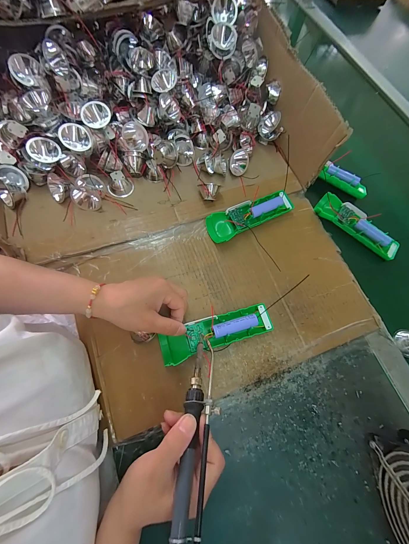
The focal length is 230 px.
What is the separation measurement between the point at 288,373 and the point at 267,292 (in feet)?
0.399

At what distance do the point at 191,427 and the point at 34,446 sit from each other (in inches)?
5.05

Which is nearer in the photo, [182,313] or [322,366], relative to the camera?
[182,313]

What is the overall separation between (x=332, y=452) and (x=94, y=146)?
544mm

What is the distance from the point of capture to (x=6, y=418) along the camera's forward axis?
0.548 ft

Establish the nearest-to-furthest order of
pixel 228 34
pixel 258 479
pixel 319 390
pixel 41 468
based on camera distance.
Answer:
pixel 41 468
pixel 258 479
pixel 319 390
pixel 228 34

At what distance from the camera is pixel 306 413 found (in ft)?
1.022

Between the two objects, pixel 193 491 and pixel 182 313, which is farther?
pixel 182 313

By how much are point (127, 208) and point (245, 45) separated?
13.18 inches

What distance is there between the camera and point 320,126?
35.9 centimetres

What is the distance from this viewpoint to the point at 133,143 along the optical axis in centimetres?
37.4

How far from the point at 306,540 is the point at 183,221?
0.442m

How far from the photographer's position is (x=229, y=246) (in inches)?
15.31

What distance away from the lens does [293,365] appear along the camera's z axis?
0.328m

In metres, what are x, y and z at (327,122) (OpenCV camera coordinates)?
(0.182, -0.224, 0.345)

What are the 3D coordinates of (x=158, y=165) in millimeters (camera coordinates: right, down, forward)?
(-80, -182, 395)

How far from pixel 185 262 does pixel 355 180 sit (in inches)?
13.57

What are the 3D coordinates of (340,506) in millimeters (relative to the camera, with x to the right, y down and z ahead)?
(161, 278, 272)

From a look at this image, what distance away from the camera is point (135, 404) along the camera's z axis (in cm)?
29.8

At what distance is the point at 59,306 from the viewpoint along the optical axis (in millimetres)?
249

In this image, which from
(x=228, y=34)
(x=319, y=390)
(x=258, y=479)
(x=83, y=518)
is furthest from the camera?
(x=228, y=34)

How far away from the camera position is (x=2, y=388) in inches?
7.00

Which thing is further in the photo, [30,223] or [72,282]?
[30,223]
